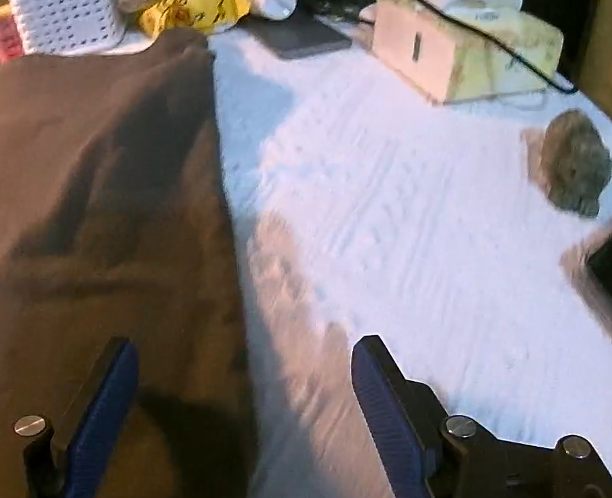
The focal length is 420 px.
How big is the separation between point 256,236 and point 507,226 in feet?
0.382

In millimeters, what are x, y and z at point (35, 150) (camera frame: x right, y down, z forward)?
(-152, -55, 198)

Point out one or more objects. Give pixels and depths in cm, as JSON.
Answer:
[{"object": "tissue box", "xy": [468, 52], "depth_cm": 22.0}]

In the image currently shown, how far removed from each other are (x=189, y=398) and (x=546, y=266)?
15.5cm

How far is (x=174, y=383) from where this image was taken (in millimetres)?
127

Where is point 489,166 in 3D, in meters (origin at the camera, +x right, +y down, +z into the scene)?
(0.101, -0.043, 0.211)

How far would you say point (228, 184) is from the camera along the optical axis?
0.654ft

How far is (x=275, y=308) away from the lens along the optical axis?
0.154 meters

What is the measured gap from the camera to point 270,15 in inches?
12.39

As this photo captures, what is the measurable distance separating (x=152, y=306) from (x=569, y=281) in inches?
6.85

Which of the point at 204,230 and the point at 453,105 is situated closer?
the point at 204,230

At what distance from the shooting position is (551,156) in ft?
0.646

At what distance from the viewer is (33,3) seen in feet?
0.881

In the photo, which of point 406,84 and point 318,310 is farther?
point 406,84

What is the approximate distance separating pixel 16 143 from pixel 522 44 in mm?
330

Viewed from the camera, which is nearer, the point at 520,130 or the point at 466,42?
the point at 466,42

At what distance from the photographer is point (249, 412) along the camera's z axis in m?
0.125

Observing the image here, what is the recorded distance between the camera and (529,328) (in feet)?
0.483
